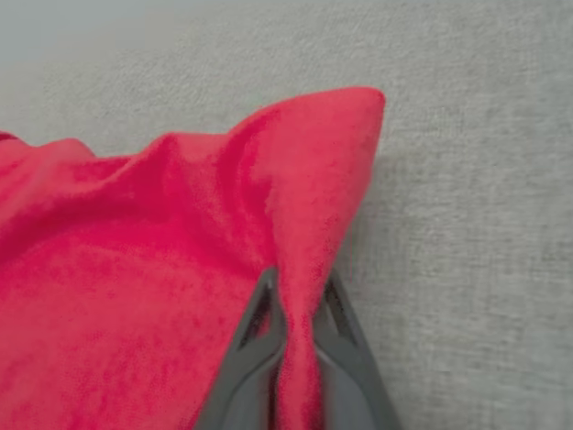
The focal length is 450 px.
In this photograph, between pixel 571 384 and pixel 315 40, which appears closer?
pixel 571 384

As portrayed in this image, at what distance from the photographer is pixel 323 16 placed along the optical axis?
9.05 inches

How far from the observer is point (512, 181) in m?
0.117

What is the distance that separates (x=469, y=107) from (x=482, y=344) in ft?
0.260

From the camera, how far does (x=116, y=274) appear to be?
0.435 ft

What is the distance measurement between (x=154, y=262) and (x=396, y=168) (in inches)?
3.02

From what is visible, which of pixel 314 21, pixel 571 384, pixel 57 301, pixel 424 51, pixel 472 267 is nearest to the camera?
pixel 571 384

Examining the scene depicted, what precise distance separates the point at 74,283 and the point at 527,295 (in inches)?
4.83

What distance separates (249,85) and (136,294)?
0.392ft

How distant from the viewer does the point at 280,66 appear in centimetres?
21.1

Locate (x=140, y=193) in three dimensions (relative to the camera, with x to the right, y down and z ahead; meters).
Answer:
(-0.045, -0.006, 0.139)

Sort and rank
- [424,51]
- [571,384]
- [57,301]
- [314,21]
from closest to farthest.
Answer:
[571,384], [57,301], [424,51], [314,21]

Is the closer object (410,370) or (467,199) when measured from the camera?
(410,370)

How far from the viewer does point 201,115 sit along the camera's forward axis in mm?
206

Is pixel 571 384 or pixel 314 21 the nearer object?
pixel 571 384

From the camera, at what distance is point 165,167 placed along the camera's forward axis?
0.438 feet

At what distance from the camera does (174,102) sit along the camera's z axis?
0.736 feet

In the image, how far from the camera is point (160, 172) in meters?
0.135

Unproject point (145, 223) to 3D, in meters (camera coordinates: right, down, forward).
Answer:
(-0.044, 0.003, 0.140)

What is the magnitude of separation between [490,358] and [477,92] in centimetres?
9.0

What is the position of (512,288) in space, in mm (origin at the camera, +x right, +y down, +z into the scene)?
(50, 16, 99)

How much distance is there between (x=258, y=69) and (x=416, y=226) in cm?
13.0

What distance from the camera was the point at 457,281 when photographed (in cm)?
10.5
